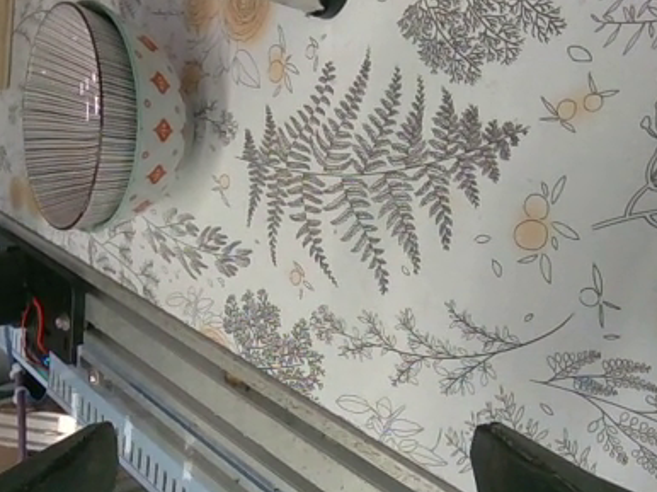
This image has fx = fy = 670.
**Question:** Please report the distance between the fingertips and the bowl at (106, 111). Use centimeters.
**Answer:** 21.4 centimeters

